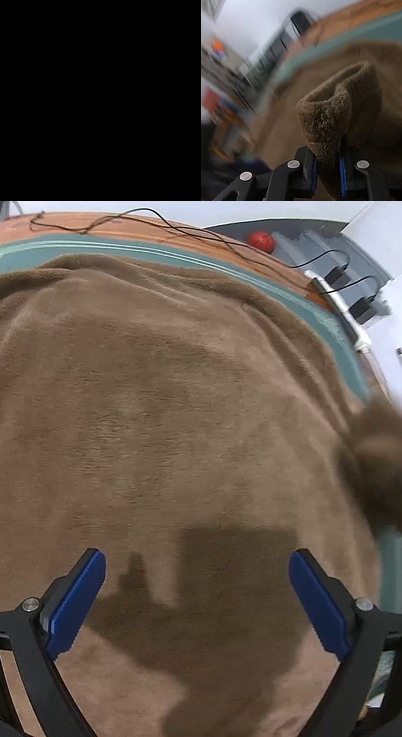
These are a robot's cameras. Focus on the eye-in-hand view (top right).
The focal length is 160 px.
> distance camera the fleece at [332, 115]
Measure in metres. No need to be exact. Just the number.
0.1
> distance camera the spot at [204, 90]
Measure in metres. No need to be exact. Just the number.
3.7
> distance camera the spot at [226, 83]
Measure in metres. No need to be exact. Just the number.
3.6
